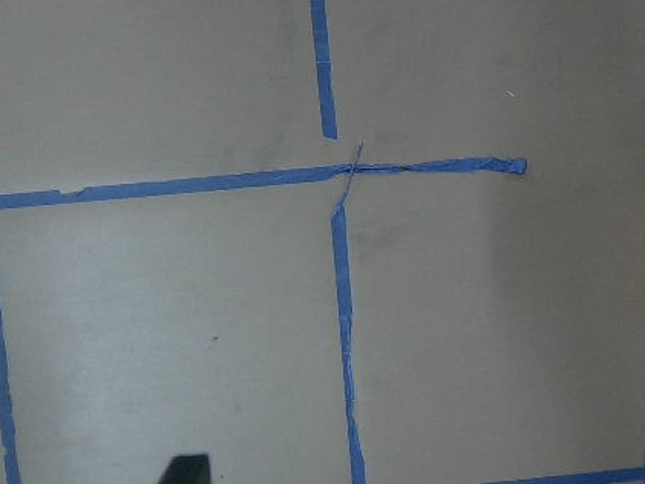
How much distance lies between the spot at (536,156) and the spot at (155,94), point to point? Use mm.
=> Around 269 millimetres
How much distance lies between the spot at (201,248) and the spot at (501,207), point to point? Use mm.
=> Around 213 millimetres
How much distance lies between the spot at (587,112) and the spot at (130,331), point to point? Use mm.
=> Around 356 millimetres
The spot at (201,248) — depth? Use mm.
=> Around 505 millimetres
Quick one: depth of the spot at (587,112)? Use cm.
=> Around 48.7 centimetres
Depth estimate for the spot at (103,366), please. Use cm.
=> Around 51.6 centimetres
